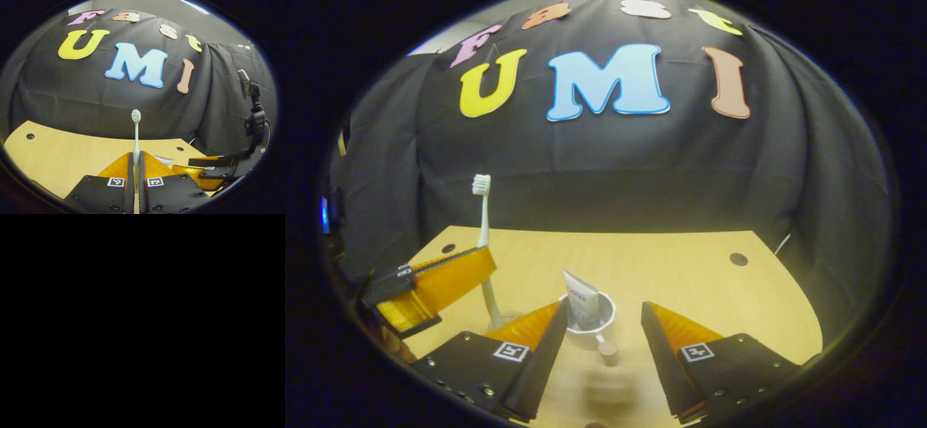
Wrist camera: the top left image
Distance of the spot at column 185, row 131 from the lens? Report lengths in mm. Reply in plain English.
The z-distance from the camera to the spot at column 185, row 131 is 963 millimeters.
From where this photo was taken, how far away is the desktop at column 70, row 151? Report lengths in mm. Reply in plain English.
In this image, the depth of the desktop at column 70, row 151 is roughly 303 millimeters.
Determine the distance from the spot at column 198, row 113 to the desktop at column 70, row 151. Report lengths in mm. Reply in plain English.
The Euclidean distance from the spot at column 198, row 113 to the desktop at column 70, row 151 measures 1176 millimeters.
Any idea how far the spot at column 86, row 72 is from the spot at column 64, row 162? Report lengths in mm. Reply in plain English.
Between the spot at column 86, row 72 and the spot at column 64, row 162, the distance is 591 millimeters.
